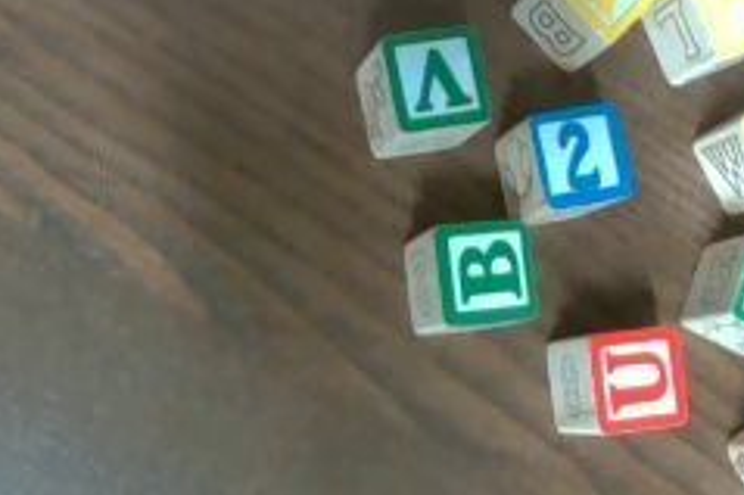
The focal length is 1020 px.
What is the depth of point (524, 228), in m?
0.301
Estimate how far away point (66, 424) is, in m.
0.301
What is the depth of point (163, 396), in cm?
30.7
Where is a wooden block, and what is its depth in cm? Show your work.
Position in the image: (468, 259)
Endpoints: (410, 283), (534, 270)
Apparent span = √((534 - 410)² + (283 - 270)²) = 125 px
Actual span ≈ 3.7 cm
Distance from the camera = focal length × actual span / apparent span = 1020 × 3.7 / 125 = 30.2 cm
